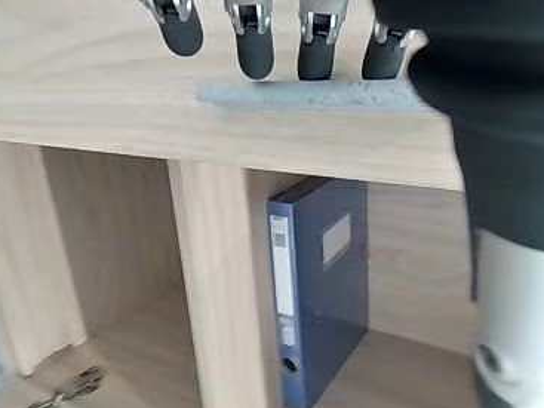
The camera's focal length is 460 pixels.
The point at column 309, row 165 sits 233mm from the camera.
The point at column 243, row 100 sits 209mm from the camera.
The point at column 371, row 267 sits 760mm from the camera.
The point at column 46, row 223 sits 726mm from the camera.
